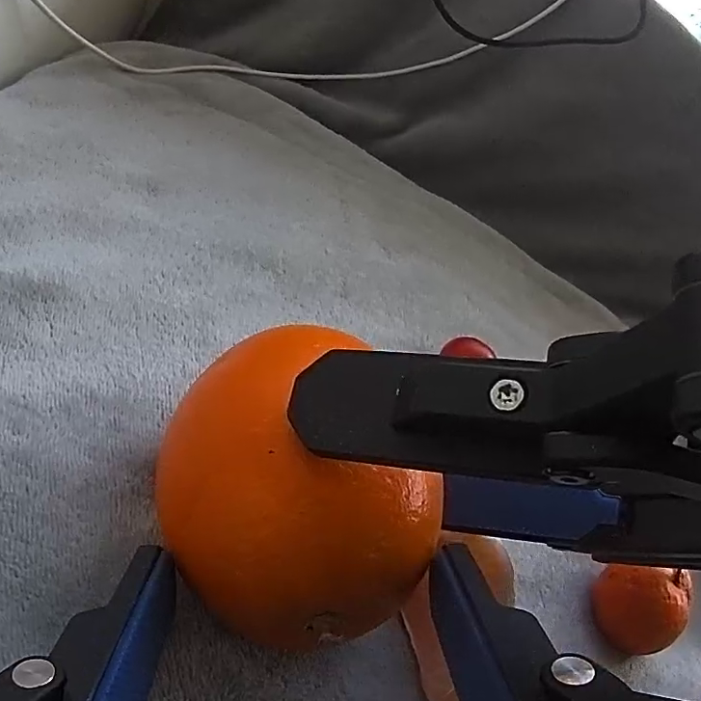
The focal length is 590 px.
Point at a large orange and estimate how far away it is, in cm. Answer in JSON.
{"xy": [302, 549], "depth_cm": 10.1}
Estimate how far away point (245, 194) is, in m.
0.244
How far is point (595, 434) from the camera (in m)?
0.071
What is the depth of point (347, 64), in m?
0.326
